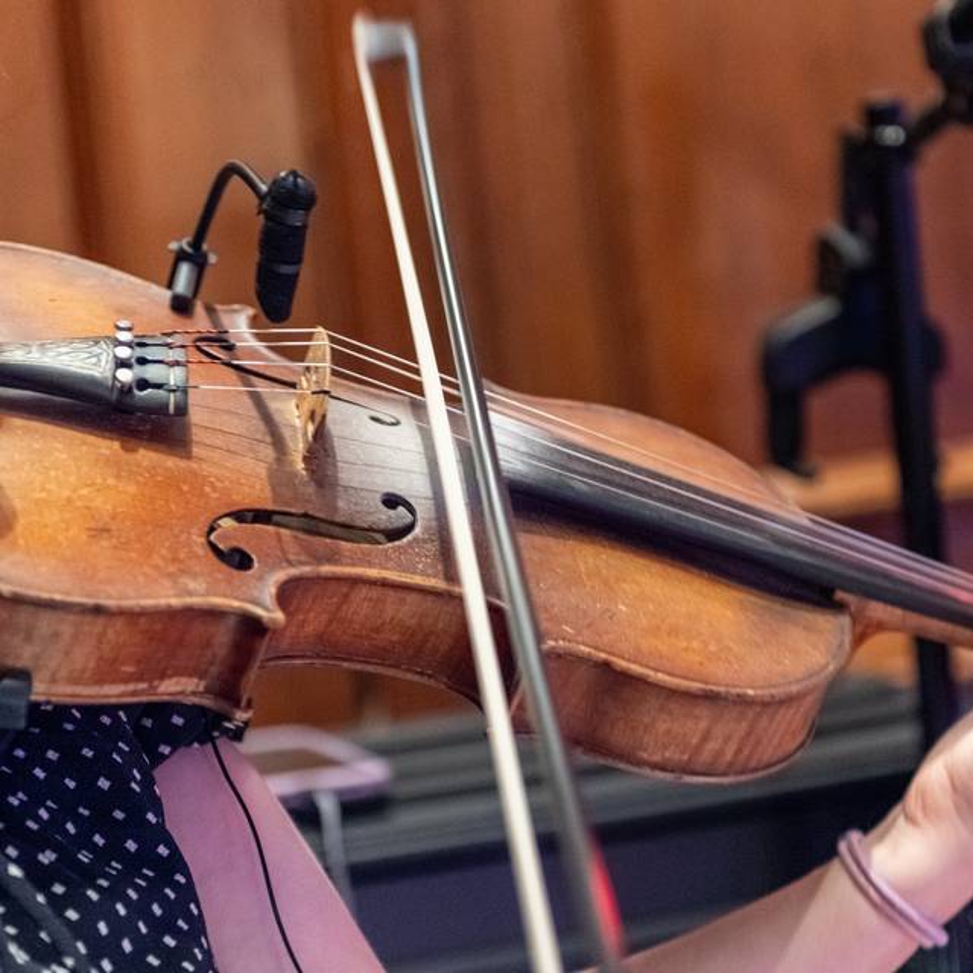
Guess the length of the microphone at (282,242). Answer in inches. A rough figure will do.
2
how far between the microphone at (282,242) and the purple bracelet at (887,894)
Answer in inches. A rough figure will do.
11
